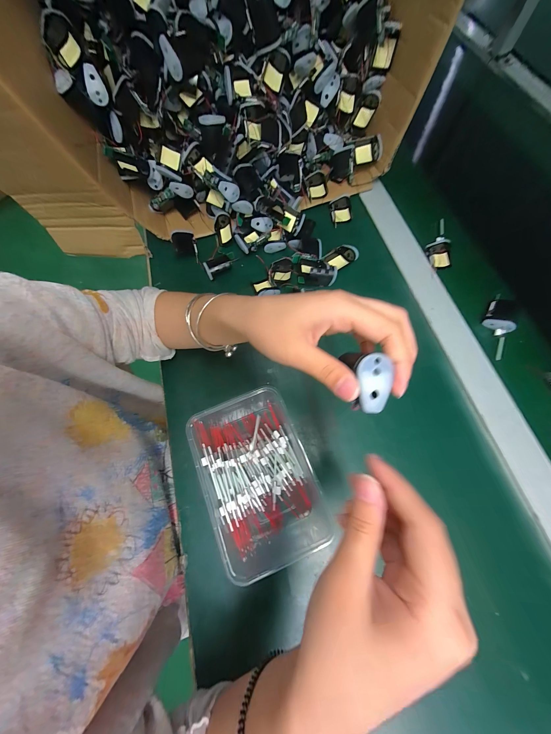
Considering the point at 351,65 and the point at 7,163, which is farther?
the point at 351,65

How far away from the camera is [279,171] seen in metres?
0.387

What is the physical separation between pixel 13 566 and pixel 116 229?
41.2 cm

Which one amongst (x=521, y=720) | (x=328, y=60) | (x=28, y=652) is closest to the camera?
(x=28, y=652)

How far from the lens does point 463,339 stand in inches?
13.23

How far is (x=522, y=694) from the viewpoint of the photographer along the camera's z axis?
227mm

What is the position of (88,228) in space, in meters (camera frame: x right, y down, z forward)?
(-0.301, -0.223, 0.386)

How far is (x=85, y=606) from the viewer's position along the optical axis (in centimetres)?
17.0

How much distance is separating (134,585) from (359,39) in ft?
2.292

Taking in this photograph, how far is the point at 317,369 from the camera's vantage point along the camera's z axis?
6.10 inches

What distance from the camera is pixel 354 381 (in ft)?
0.481

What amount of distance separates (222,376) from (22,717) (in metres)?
0.295

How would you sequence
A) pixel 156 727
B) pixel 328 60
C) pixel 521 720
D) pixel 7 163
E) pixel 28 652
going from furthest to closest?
pixel 328 60 → pixel 7 163 → pixel 521 720 → pixel 156 727 → pixel 28 652

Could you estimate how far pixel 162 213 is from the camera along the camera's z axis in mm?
414

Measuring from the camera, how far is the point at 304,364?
0.514ft

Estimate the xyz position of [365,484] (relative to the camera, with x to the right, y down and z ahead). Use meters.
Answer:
(0.051, 0.066, 0.135)

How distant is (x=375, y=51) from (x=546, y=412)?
1.791 feet

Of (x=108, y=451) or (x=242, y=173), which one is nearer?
(x=108, y=451)

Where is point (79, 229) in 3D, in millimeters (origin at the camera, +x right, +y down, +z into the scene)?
(-320, -224, 393)

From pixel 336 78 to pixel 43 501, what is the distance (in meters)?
0.610

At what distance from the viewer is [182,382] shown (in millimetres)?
349

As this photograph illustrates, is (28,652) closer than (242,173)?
Yes

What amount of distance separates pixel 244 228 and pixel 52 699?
1.646 feet
